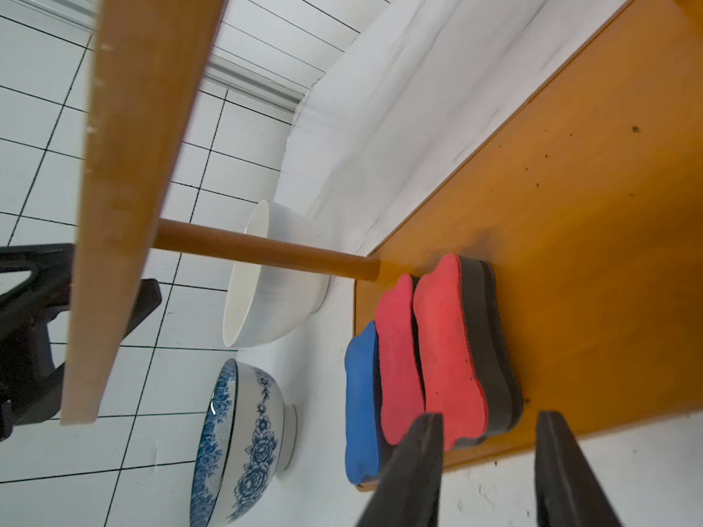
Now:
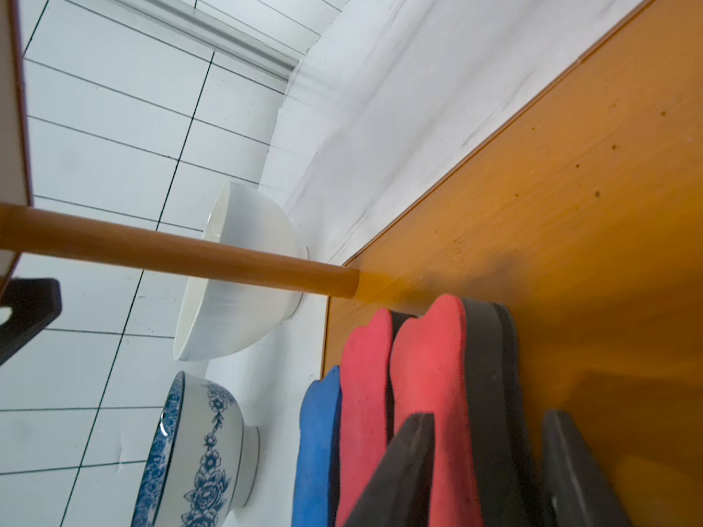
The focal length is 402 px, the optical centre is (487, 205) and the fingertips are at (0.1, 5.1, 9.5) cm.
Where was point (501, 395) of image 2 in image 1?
[485, 314]
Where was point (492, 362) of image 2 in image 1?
[479, 294]
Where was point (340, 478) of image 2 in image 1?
[382, 388]
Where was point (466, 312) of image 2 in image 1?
[462, 264]
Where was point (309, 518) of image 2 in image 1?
[361, 421]
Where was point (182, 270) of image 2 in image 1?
[258, 261]
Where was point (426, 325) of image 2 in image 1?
[436, 276]
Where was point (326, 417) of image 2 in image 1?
[367, 355]
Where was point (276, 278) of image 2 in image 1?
[321, 266]
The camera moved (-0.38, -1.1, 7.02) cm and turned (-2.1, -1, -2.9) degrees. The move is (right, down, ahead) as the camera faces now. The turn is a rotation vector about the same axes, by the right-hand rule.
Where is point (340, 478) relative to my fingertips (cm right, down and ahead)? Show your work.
In image 1: (382, 388)
Lens distortion: small
Without the rotation = (382, 388) rotated by (2.1, 1, 2.9) degrees = (382, 365)
Shift in y = 365 − 478 = -113 px
Pixels from centre = 365 − 205 = 160 px
Depth = (focal length × move down − pixels from centre × move ahead) / shift = (402 × (-1.1) − 160 × 7.02) / (-113) = (-442.2 − 1123.2) / (-113) = -1565.4 / (-113) = 13.9 cm
Right of the camera ≈ -5.0 cm
Down from the camera ≈ 8.8 cm
From the fingertips = (right, down, depth) − fingertips = (-5.0, 8.8, 13.9) − (0.1, 5.1, 9.5) = (-5.1, 3.7, 4.4) cm
Is that point where the fingertips would close? no
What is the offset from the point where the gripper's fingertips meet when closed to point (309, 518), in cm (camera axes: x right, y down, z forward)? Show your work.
In image 1: (361, 421)
Lens distortion: small
Without the rotation = (361, 421) rotated by (2.1, 1, 2.9) degrees = (361, 395)
Shift in y = 395 − 518 = -123 px
Pixels from centre = 395 − 205 = 190 px
Depth = (focal length × move down − pixels from centre × move ahead) / shift = (402 × (-1.1) − 190 × 7.02) / (-123) = (-442.2 − 1333.8) / (-123) = -1776 / (-123) = 14.4 cm
Right of the camera ≈ -6.4 cm
Down from the camera ≈ 10.5 cm
From the fingertips = (right, down, depth) − fingertips = (-6.4, 10.5, 14.4) − (0.1, 5.1, 9.5) = (-6.5, 5.4, 4.9) cm
Is that point where the fingertips would close? no
